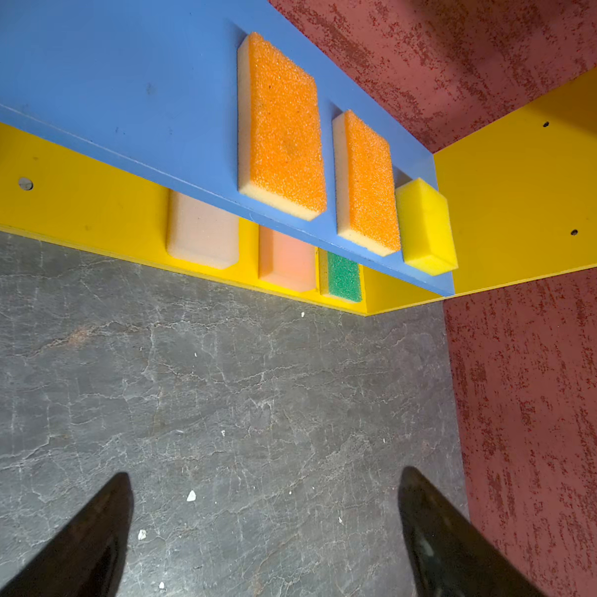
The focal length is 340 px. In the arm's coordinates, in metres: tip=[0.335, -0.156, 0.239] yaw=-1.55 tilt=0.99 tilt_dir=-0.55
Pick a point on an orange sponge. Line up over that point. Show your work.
Orange sponge: at (281, 135)
Where the gripper would land: (72, 442)
Gap right in the picture ≈ 0.068 m
Gap up in the picture ≈ 0.196 m
Picture right, in the arm's axes = (cos(yaw), sin(yaw)) = (cos(-1.55), sin(-1.55)) = (0.021, -1.000)
Picture up, in the arm's axes = (-sin(yaw), cos(yaw)) = (1.000, 0.021)
Move = gap right × picture right + gap up × picture up = 0.068 × (0.021, -1.000) + 0.196 × (1.000, 0.021) = (0.197, -0.064) m
New position = tip + move = (0.335, -0.156) + (0.197, -0.064) = (0.532, -0.220) m
Length of the move = √(0.197² + (-0.064)²) = 0.207 m
Lined up already (within 0.02 m)? 0.207 ≥ 0.02, so no
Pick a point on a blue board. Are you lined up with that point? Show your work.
Blue board: at (112, 77)
Where the gripper would land: (72, 442)
Gap right in the picture ≈ -0.039 m (measured in the arm's xy plane; from this camera angle, the point appears right of the landing spot)
Gap up in the picture ≈ 0.187 m
Picture right, in the arm's axes = (cos(yaw), sin(yaw)) = (cos(-1.55), sin(-1.55)) = (0.021, -1.000)
Picture up, in the arm's axes = (-sin(yaw), cos(yaw)) = (1.000, 0.021)
Move = gap right × picture right + gap up × picture up = -0.039 × (0.021, -1.000) + 0.187 × (1.000, 0.021) = (0.186, 0.043) m
New position = tip + move = (0.335, -0.156) + (0.186, 0.043) = (0.521, -0.113) m
Length of the move = √(0.186² + 0.043²) = 0.191 m
Lined up (within 0.02 m)? 0.191 ≥ 0.02, so no
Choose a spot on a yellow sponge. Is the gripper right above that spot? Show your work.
Yellow sponge: at (420, 204)
Where the gripper would land: (72, 442)
Gap right in the picture ≈ 0.262 m
Gap up in the picture ≈ 0.217 m
Picture right, in the arm's axes = (cos(yaw), sin(yaw)) = (cos(-1.55), sin(-1.55)) = (0.021, -1.000)
Picture up, in the arm's axes = (-sin(yaw), cos(yaw)) = (1.000, 0.021)
Move = gap right × picture right + gap up × picture up = 0.262 × (0.021, -1.000) + 0.217 × (1.000, 0.021) = (0.223, -0.257) m
New position = tip + move = (0.335, -0.156) + (0.223, -0.257) = (0.558, -0.413) m
Length of the move = √(0.223² + (-0.257)²) = 0.340 m
Lined up (within 0.02 m)? 0.340 ≥ 0.02, so no
